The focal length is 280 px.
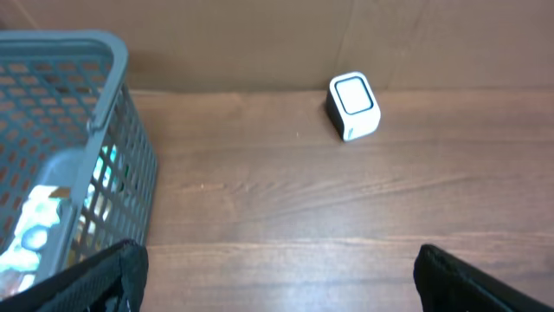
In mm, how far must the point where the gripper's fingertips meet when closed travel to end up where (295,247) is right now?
449

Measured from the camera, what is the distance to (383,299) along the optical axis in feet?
1.577

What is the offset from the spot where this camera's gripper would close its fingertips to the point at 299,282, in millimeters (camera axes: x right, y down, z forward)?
(40, 186, 397)

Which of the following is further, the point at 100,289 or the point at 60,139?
the point at 60,139

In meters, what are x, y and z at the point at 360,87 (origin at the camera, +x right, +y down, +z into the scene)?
(0.181, -0.151, 0.615)

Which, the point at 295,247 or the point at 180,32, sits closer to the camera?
the point at 295,247

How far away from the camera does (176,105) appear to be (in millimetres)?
690

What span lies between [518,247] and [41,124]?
916 mm

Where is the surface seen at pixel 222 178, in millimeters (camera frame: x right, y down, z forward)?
(-117, 46, 591)

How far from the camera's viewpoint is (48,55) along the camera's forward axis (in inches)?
15.68

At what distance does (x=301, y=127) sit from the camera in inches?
25.97

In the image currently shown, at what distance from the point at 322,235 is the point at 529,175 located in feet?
1.573

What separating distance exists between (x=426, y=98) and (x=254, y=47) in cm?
45.0

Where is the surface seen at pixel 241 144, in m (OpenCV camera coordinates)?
(-0.081, -0.028, 0.635)

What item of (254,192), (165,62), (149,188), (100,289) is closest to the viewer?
(100,289)

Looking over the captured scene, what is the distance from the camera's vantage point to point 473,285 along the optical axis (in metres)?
0.068

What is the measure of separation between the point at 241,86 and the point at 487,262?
0.640 m

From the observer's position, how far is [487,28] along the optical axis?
579mm

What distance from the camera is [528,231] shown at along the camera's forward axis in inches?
21.33

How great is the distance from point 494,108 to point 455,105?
3.83 inches

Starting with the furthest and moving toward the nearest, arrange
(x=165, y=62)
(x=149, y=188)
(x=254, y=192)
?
1. (x=165, y=62)
2. (x=254, y=192)
3. (x=149, y=188)

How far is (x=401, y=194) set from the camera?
57.8 cm

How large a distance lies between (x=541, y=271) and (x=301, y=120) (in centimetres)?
53.9

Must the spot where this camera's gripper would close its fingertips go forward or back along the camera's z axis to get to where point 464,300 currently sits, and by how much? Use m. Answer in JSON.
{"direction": "back", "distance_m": 0.023}

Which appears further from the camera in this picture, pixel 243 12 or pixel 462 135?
pixel 462 135

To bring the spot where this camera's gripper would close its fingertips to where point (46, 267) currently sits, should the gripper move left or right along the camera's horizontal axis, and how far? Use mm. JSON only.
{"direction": "left", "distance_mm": 190}

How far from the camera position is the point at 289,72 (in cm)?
67.6
